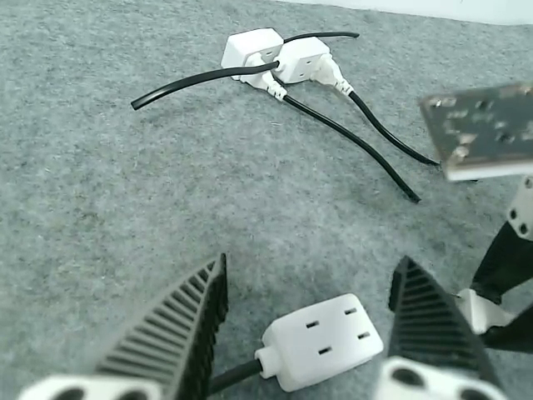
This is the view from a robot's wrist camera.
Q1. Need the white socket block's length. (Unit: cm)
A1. Approximately 5.7 centimeters

